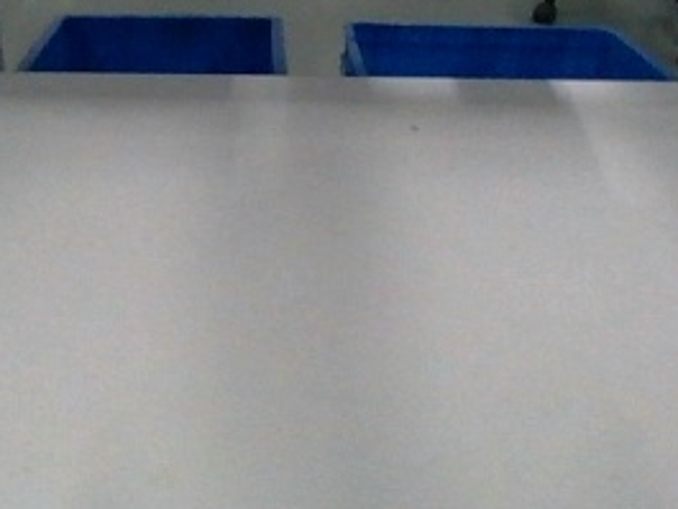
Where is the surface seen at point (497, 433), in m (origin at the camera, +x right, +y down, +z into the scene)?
(0.055, 0.062, 0.374)

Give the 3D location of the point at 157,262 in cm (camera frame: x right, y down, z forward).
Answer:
(-7.9, 0.3, 44.4)

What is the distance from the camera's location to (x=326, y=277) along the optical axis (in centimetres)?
44.2

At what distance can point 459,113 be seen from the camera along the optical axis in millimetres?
570

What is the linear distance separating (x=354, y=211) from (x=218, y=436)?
0.508ft

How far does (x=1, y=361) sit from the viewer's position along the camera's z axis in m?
0.388

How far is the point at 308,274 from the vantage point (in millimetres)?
443

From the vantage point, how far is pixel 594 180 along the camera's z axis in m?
0.520

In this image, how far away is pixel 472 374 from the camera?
15.63 inches

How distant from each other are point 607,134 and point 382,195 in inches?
5.58

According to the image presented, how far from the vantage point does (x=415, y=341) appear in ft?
1.352

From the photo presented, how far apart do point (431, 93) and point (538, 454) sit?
276 millimetres

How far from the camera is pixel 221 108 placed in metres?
0.565

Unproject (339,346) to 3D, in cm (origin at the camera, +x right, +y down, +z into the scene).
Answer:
(-0.1, 3.5, 40.6)

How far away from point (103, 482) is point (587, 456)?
164 mm

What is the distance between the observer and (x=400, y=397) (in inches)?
15.18

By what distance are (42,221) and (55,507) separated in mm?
168
